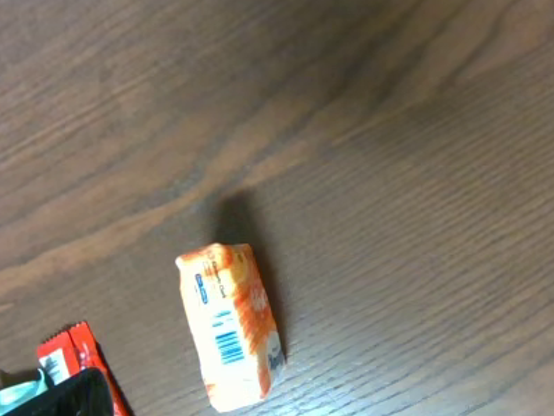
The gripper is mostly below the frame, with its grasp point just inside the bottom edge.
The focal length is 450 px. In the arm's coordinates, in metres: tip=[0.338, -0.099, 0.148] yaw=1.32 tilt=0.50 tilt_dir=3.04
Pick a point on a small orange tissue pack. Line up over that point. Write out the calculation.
Small orange tissue pack: pixel (231, 322)
Going straight down, the gripper lands at: (351, 316)
Offset right in the picture ≈ -0.052 m
Offset up in the picture ≈ 0.003 m
Picture right, in the arm's axes = (cos(yaw), sin(yaw)) = (cos(1.32), sin(1.32)) = (0.248, 0.969)
Picture up, in the arm's axes = (-sin(yaw), cos(yaw)) = (-0.969, 0.248)
Move = offset right × picture right + offset up × picture up = -0.052 × (0.248, 0.969) + 0.003 × (-0.969, 0.248) = (-0.016, -0.050) m
Goal = tip + move = (0.338, -0.099) + (-0.016, -0.050) = (0.322, -0.149) m
Length of the move = √((-0.016)² + (-0.050)²) = 0.052 m
Lined up already (within 0.02 m)? 0.052 ≥ 0.02, so no
